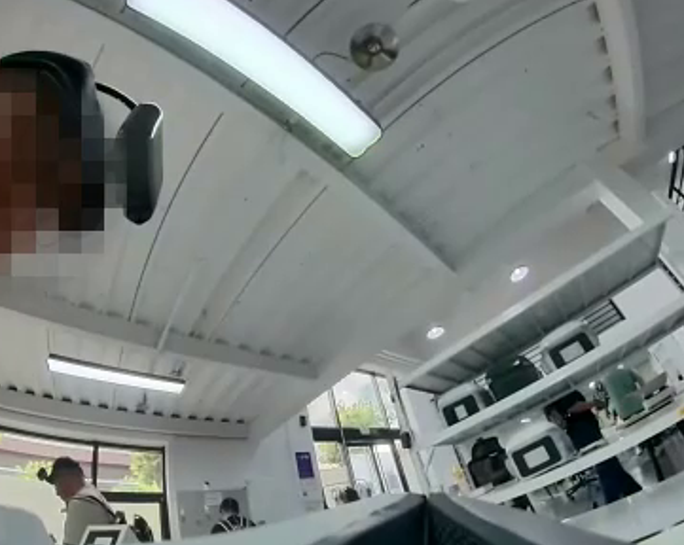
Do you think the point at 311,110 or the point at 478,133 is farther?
the point at 478,133

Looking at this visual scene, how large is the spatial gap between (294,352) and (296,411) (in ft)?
3.355

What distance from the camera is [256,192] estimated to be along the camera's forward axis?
1.886m

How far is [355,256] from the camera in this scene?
7.760 feet

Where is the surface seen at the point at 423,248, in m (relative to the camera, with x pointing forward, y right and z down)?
(2.103, 0.589, -0.191)

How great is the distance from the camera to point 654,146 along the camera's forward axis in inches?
57.43

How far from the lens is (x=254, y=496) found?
10.960 feet

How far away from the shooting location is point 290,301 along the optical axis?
2.584 metres

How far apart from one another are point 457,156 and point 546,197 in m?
0.869

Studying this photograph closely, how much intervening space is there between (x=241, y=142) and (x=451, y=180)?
1365 mm

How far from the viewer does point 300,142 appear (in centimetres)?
152.4

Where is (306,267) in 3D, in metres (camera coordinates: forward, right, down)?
(2.363, -0.283, -0.040)

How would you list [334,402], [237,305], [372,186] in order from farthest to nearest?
1. [334,402]
2. [237,305]
3. [372,186]

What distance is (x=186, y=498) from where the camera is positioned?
2.659 m

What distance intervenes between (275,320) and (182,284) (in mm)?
858

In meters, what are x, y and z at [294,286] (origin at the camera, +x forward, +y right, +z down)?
(2.479, -0.395, 0.112)

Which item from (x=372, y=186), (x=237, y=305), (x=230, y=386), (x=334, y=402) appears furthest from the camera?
(x=334, y=402)

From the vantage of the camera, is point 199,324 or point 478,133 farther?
point 199,324

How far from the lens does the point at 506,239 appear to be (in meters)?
2.110

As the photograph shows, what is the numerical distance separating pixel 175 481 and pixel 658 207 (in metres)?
5.648

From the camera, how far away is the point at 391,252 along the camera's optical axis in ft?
7.823

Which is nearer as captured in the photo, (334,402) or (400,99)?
(400,99)

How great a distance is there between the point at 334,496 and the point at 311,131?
5.182 meters
